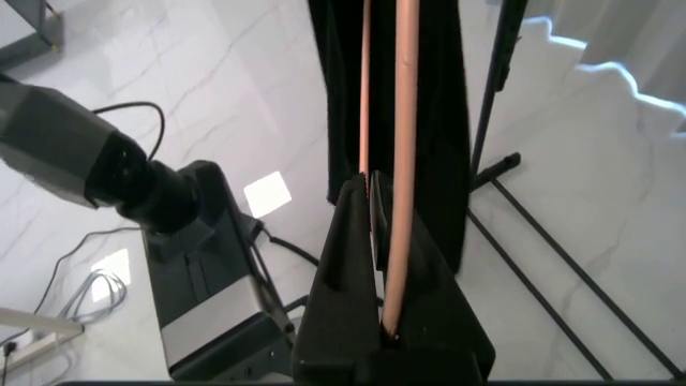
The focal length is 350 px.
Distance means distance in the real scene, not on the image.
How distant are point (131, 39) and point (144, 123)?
2.728 ft

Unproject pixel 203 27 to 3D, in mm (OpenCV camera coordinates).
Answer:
(-790, -962, 1984)

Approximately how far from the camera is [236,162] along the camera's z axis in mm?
1436

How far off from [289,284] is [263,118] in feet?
2.510

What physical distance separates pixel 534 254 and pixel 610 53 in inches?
32.90

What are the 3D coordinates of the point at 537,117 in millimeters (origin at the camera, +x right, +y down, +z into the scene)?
(727, -284, 1271)

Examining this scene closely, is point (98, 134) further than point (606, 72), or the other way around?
point (606, 72)

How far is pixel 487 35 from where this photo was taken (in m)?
1.512

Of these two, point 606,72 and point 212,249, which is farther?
point 606,72

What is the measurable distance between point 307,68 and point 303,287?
103.8 cm

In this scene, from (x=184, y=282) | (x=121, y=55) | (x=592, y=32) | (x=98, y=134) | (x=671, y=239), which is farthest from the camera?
(x=121, y=55)

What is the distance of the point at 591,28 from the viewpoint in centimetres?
128.5

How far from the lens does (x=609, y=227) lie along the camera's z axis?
40.83 inches

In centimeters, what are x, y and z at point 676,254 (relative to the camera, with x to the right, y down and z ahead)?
(94.9, 17.0, 96.7)

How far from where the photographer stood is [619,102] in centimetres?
122.4

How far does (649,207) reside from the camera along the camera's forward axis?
3.413ft

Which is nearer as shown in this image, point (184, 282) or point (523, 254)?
point (184, 282)

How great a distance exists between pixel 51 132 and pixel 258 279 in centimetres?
26.8

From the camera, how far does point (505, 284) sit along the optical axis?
1023 mm

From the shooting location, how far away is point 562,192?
1.119 metres

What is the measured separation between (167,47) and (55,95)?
1.925 meters

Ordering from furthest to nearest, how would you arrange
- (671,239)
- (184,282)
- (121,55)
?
(121,55)
(671,239)
(184,282)

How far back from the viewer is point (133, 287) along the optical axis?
1.239 m
